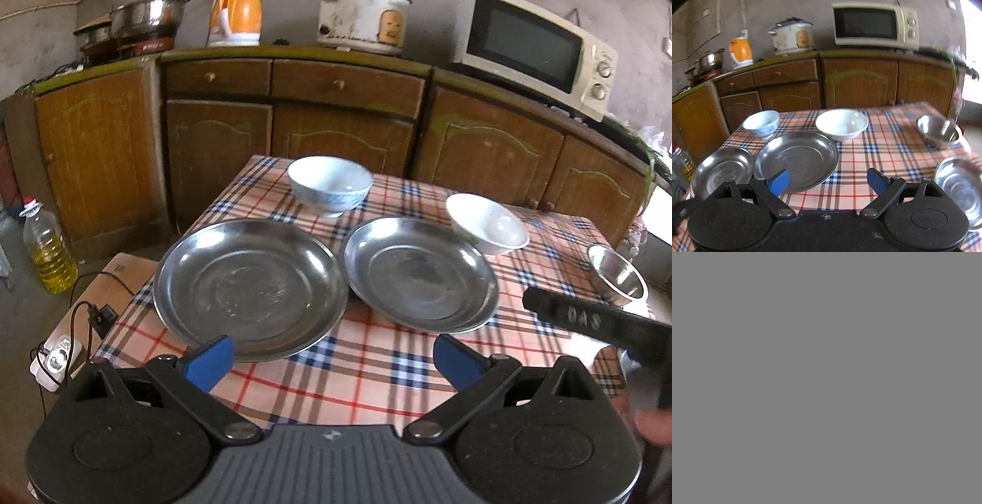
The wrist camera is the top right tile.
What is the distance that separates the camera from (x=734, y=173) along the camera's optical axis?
1.080ft

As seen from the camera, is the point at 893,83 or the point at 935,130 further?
the point at 893,83

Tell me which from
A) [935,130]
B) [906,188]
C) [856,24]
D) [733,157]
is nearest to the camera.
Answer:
[906,188]

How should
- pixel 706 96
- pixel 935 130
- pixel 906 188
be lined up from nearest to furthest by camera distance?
pixel 906 188
pixel 935 130
pixel 706 96

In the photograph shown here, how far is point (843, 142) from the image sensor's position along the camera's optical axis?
1.377 ft

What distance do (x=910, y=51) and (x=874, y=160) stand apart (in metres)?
0.716

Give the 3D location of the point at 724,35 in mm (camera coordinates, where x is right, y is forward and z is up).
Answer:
(-1101, 944, 1075)

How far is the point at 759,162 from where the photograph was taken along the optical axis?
0.337 m

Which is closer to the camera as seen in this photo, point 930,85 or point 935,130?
point 935,130

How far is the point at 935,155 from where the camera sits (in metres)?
0.332

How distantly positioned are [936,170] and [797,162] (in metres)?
0.343

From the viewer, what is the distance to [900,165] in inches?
12.77

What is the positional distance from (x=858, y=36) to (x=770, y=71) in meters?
0.494

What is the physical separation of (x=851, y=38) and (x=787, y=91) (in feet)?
1.476

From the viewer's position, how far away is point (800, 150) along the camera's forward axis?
0.396 metres

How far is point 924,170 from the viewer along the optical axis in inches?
11.62

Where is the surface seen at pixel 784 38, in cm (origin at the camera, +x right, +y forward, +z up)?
(-25.9, 70.2, 59.1)

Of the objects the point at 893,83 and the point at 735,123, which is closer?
the point at 893,83

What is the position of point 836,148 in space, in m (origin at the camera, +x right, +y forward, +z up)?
(0.023, 0.361, -0.032)

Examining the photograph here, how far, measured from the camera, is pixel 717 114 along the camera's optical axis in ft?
2.801

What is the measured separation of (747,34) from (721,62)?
1.205 feet

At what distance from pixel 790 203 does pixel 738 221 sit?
0.808ft

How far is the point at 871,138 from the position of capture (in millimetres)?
425
